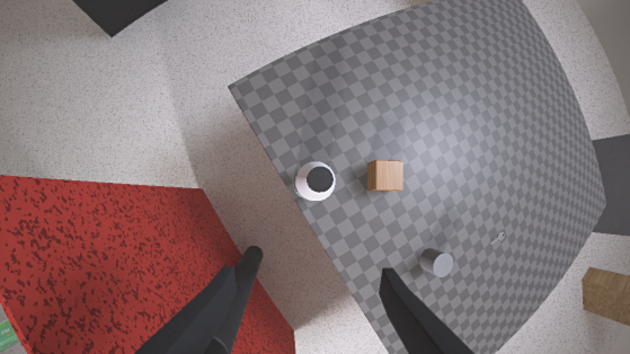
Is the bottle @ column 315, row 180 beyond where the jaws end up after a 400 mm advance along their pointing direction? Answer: nope
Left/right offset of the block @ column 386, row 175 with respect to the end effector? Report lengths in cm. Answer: 12.2 right
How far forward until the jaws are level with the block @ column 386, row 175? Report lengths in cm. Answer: 30.0
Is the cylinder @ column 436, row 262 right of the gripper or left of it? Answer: right
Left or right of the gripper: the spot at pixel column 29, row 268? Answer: left
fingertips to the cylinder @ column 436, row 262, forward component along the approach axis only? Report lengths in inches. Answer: 10.6
